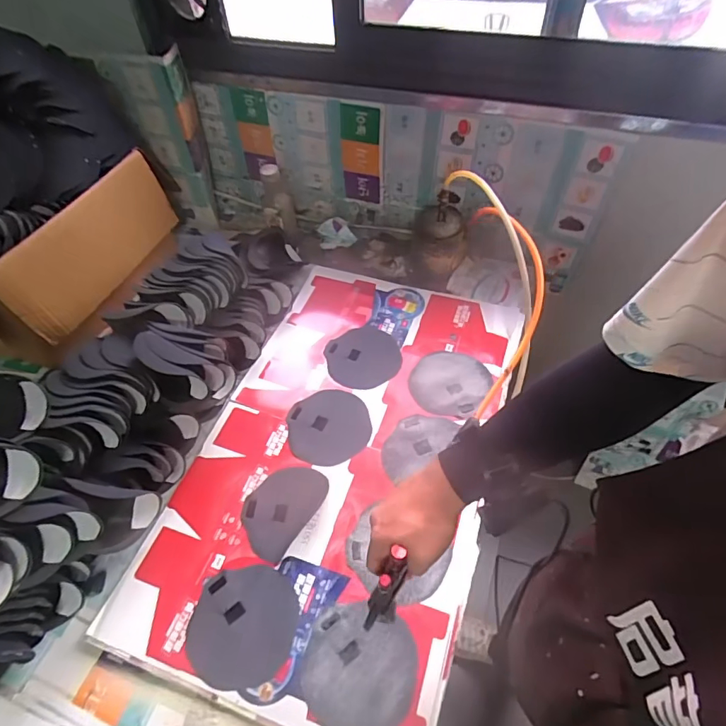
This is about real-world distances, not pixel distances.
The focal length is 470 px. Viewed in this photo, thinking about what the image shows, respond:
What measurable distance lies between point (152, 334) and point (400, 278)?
57.2 centimetres

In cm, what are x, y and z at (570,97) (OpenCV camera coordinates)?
(37.1, -47.7, 83.7)

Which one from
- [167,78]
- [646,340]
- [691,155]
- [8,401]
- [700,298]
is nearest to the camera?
[700,298]

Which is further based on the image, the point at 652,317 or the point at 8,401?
the point at 8,401

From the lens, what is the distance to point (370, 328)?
3.244 feet

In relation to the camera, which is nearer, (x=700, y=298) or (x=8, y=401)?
(x=700, y=298)

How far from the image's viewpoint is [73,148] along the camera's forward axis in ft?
2.897

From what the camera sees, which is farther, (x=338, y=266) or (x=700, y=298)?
(x=338, y=266)

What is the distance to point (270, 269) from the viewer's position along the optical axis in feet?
3.420

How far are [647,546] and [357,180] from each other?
1.020 m

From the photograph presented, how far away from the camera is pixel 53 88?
0.859 m

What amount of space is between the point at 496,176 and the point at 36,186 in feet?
2.969

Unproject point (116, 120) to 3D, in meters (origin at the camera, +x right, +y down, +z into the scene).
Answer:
(-0.553, -0.543, 1.048)

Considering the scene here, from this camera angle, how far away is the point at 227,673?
2.020ft

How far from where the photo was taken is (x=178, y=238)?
1.276 meters

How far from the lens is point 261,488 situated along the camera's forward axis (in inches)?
30.20

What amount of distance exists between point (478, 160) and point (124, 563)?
3.228 feet

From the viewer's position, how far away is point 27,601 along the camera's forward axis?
2.013 ft

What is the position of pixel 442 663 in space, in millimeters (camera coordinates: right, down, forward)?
(102, 389, 611)

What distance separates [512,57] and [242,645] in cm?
104.7

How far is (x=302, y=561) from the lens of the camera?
0.694 m

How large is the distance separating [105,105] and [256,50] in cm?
35.4

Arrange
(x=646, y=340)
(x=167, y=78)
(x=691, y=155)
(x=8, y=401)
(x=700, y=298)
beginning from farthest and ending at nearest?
1. (x=167, y=78)
2. (x=691, y=155)
3. (x=8, y=401)
4. (x=646, y=340)
5. (x=700, y=298)
